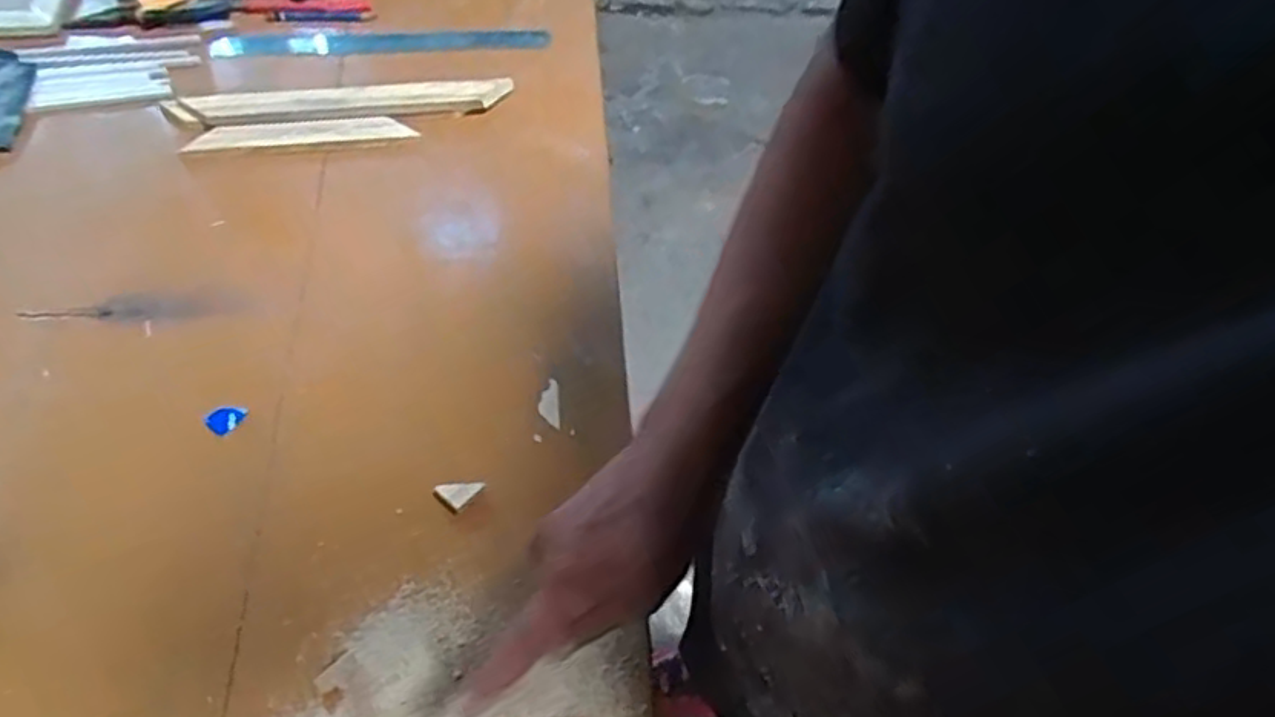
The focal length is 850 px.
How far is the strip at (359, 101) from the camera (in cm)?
77.7
